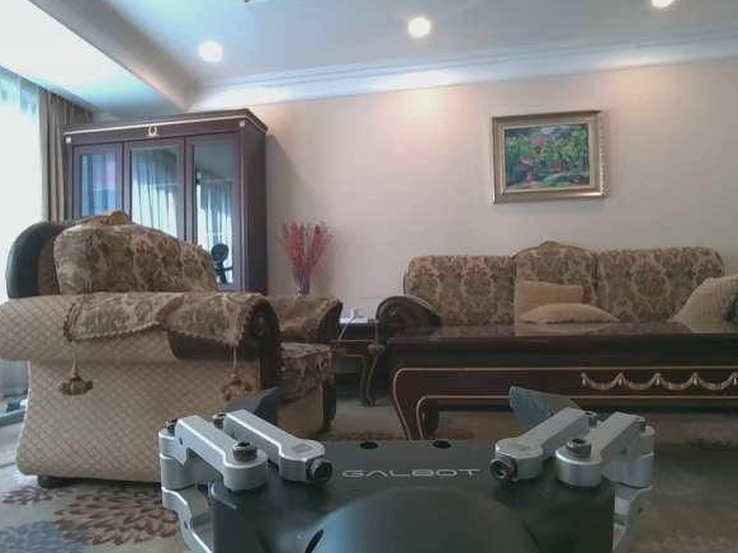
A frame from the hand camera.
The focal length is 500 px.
Who is nearer to the camera, the spot at pixel <8, 349> or the spot at pixel <245, 38>? Answer in a sentence.
Answer:
The nearer one is the spot at pixel <8, 349>.
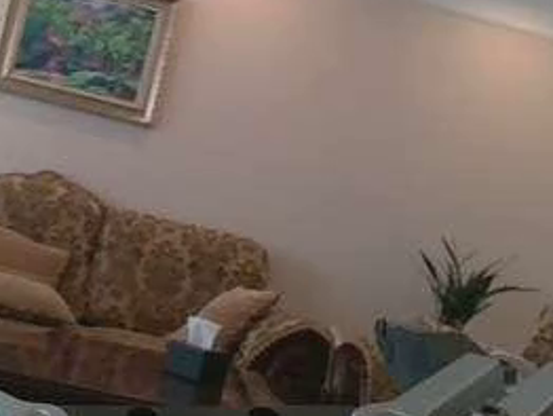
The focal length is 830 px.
Who is nearer to the camera, the spot at pixel <248, 258> or the spot at pixel <315, 393>? Answer in a sentence.
Answer:
The nearer one is the spot at pixel <315, 393>.
